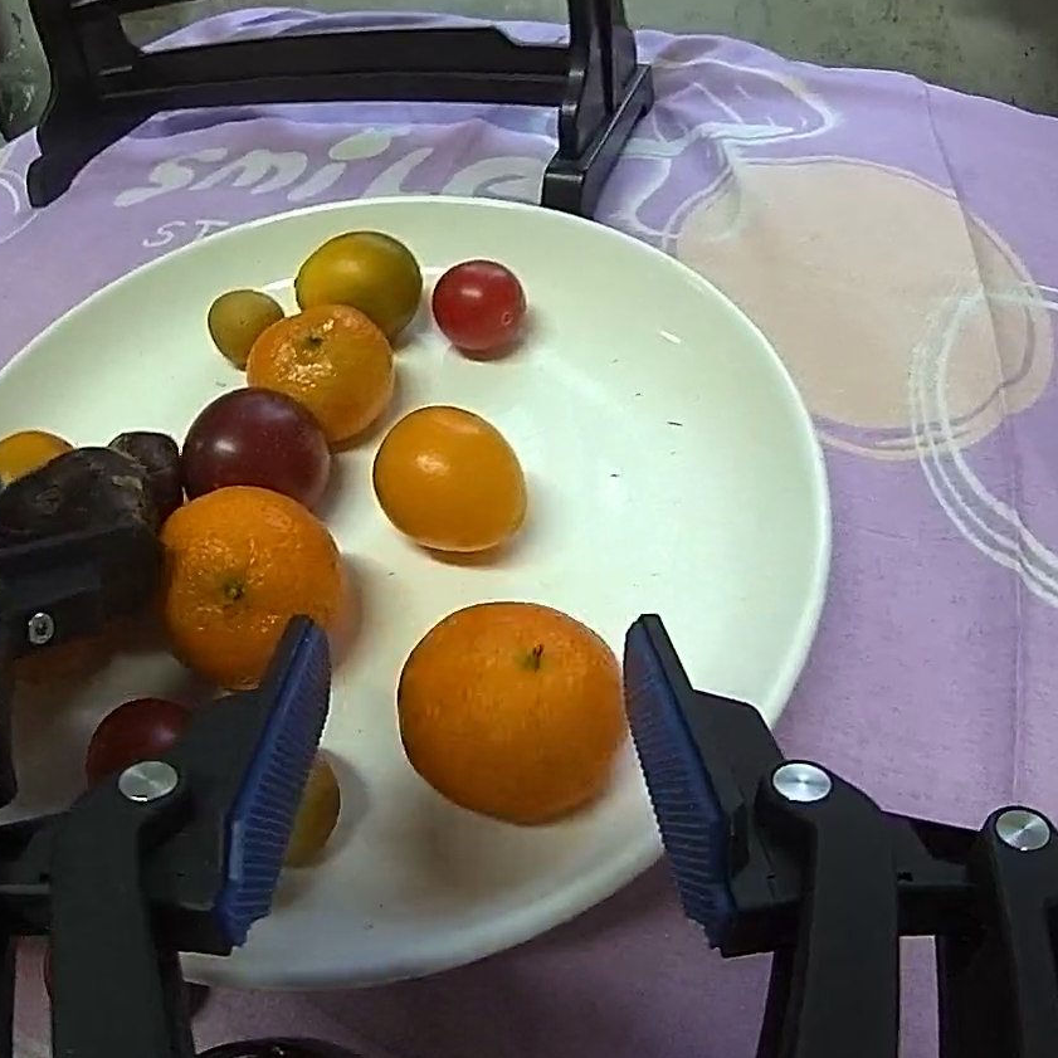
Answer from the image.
Q1. Would rotating the camera to the left push the dark fruit located at <254, 435> further from the centre of view?
A1. no

Q2. Which side edge of the image does the dark fruit located at <254, 435> manage to be nearer to than the orange located at <449, 474>, left or right?
A2. left

